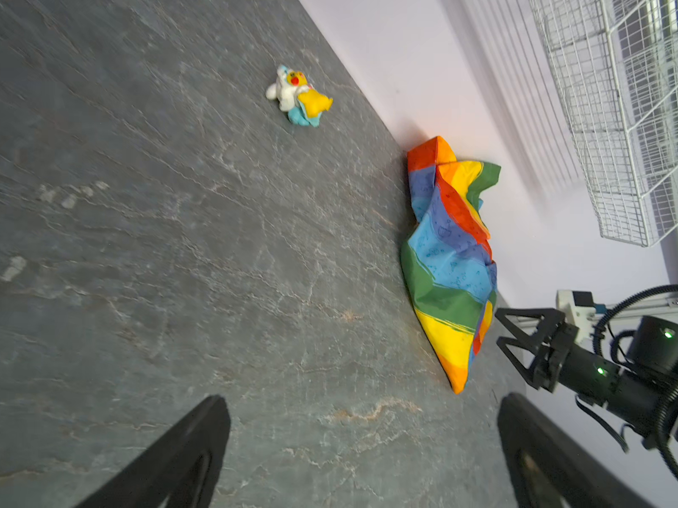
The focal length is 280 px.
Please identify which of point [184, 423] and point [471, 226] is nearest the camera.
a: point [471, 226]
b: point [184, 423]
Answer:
b
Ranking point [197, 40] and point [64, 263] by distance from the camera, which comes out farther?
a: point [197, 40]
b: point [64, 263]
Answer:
a
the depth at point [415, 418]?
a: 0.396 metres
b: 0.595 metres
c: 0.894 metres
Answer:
a
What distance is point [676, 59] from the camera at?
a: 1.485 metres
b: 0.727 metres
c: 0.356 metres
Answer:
c
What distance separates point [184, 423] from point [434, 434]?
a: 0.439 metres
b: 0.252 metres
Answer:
a
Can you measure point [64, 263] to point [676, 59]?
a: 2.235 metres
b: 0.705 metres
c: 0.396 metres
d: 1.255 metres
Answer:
b
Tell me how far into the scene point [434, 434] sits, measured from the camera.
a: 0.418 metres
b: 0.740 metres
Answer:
a
